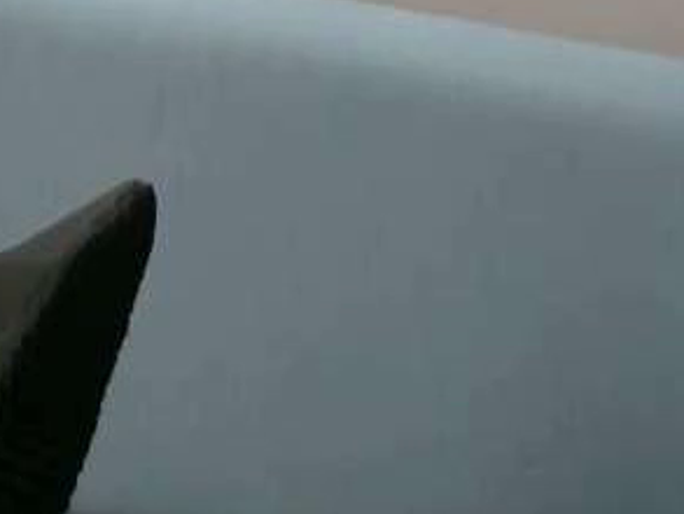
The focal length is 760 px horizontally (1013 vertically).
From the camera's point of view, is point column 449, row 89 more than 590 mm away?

nope

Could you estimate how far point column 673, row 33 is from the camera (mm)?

507 mm

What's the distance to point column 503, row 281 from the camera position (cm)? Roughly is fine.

34 cm

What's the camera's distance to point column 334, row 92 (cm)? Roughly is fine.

33 cm

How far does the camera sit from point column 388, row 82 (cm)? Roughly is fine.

33 cm

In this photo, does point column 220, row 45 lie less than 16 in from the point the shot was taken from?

yep

